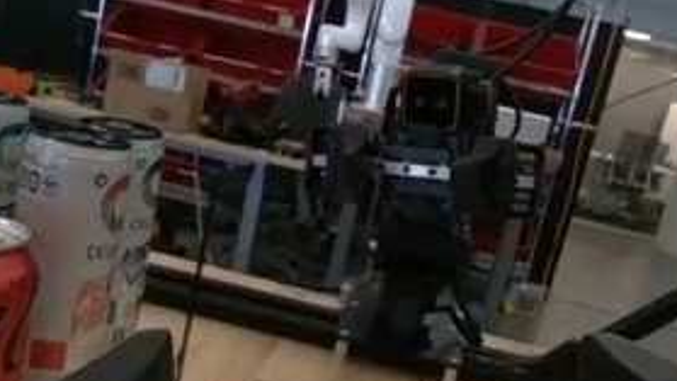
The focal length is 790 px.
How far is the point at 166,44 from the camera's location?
4.01 m

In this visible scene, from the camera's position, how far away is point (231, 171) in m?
3.33

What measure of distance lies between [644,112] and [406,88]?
4.72 metres

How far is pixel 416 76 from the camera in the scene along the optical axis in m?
0.62

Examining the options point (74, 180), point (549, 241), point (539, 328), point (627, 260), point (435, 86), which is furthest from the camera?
point (627, 260)

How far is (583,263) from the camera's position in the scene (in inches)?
181.37

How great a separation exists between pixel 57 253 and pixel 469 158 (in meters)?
0.30

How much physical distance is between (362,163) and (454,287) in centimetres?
24.4

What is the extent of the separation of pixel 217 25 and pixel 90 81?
2.273 ft

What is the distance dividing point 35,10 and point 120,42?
1.737 ft

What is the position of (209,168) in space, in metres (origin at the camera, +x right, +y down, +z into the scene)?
(-0.551, -0.090, 3.365)

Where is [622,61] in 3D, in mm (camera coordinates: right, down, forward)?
(1760, -794, 4956)

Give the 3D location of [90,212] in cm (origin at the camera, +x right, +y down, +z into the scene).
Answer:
(-12.8, 1.1, 40.4)

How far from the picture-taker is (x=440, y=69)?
24.28 inches

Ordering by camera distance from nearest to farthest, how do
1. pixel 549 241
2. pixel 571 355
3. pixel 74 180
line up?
pixel 74 180 < pixel 571 355 < pixel 549 241

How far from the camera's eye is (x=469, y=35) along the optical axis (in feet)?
13.16

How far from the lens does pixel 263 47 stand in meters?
3.98

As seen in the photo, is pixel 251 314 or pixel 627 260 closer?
pixel 251 314

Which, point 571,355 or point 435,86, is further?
point 571,355

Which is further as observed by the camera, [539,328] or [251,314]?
[539,328]

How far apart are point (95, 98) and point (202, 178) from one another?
2.228 feet

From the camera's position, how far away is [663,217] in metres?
4.99

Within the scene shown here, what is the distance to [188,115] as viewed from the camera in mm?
3095
